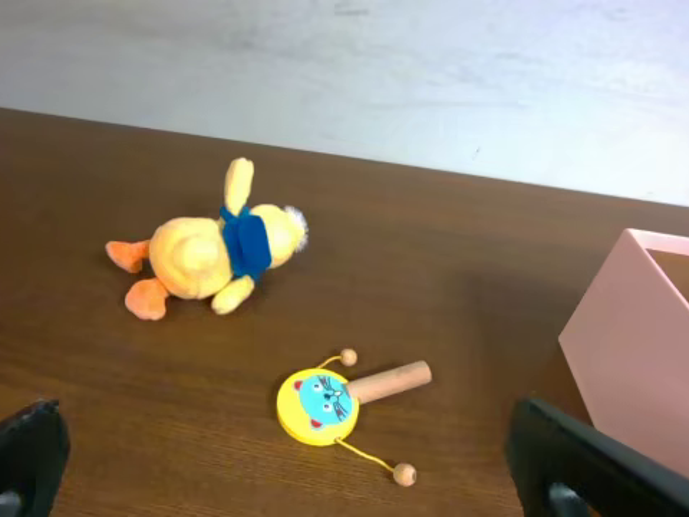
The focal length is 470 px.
To bring the wooden handle and the gripper together by moving only the wooden handle, which way should it go in the camera view: right or left?
left

If the wooden handle switched sides relative to the gripper, would it end up on the camera's right?
no

